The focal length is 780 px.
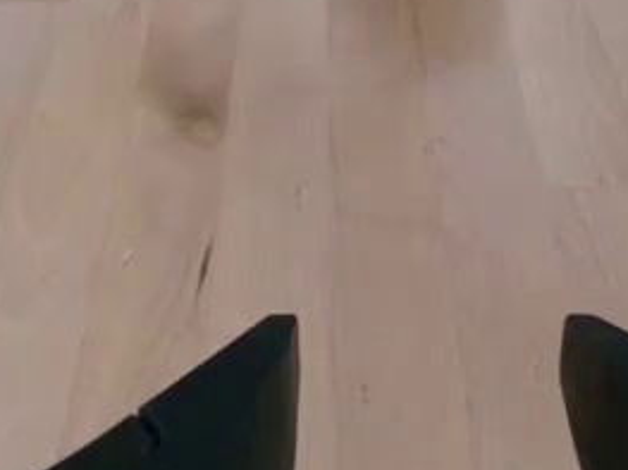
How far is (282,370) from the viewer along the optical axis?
0.292 feet

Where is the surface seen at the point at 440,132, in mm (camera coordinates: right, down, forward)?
(60, -48, 358)

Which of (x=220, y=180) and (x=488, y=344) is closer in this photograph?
(x=488, y=344)

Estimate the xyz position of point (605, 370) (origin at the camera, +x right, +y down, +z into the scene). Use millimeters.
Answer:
(34, 16, 89)

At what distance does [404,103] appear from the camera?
372 millimetres

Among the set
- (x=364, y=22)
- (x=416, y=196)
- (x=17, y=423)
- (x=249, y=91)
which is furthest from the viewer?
(x=364, y=22)

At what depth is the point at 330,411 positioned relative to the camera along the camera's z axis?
27.8cm

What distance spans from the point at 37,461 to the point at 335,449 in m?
0.102

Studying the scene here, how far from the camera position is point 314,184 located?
0.342 meters

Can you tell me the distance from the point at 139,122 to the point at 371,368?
6.57 inches

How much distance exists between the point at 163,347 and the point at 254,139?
0.364ft

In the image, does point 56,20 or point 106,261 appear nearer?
point 106,261

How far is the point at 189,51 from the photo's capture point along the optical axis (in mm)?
400

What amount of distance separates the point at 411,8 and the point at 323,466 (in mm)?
256

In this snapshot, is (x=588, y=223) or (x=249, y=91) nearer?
(x=588, y=223)

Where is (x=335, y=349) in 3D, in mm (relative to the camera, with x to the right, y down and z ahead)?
(9, 43, 293)

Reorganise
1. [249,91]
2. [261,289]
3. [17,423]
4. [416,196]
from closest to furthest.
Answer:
[17,423]
[261,289]
[416,196]
[249,91]

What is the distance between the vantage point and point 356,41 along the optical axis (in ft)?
1.313

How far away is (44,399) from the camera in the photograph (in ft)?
0.938

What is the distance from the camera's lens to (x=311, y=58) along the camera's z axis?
393 mm

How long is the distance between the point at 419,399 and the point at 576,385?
0.184m

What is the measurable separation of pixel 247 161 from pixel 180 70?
0.238ft

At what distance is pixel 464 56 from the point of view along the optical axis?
0.391 metres
